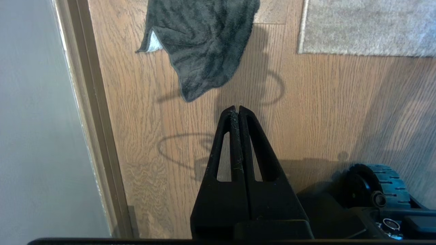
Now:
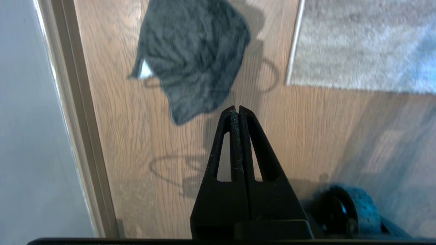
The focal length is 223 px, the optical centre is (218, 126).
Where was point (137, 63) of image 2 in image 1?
[146, 36]
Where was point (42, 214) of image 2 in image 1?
[53, 185]
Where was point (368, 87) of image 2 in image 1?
[387, 52]
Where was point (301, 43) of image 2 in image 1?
[312, 6]
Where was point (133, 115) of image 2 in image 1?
[143, 93]
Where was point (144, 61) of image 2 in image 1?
[152, 34]
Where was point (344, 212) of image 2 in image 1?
[368, 188]
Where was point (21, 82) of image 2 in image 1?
[31, 45]
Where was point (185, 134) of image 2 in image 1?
[196, 111]
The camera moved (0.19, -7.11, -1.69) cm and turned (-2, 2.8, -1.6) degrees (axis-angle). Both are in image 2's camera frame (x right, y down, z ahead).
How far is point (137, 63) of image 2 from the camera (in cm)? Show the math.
Same point in image 1: (146, 36)
Lens distortion: small
Corrected for the turn = (146, 36) rotated by (2, -2.8, 1.6) degrees = (135, 23)
Disparity in y = 23 − 63 = -40 px
Pixels from centre = 23 − 126 = -103 px
Depth = (focal length × move down − pixels from centre × move ahead) ÷ disparity = (223 × (-7.11) − (-103) × (-1.69)) ÷ (-40) = (-1585.53 − 174.07) ÷ (-40) = -1759.6 ÷ (-40) = 44.0 cm
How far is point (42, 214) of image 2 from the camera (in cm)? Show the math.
Same point in image 1: (53, 185)
Lens distortion: small
Corrected for the turn = (53, 185) rotated by (2, -2.8, 1.6) degrees = (35, 174)
Disparity in y = 174 − 214 = -40 px
Pixels from centre = 174 − 126 = 48 px
Depth = (focal length × move down − pixels from centre × move ahead) ÷ disparity = (223 × (-7.11) − 48 × (-1.69)) ÷ (-40) = (-1585.53 − (-81.12)) ÷ (-40) = -1504.41 ÷ (-40) = 37.6 cm
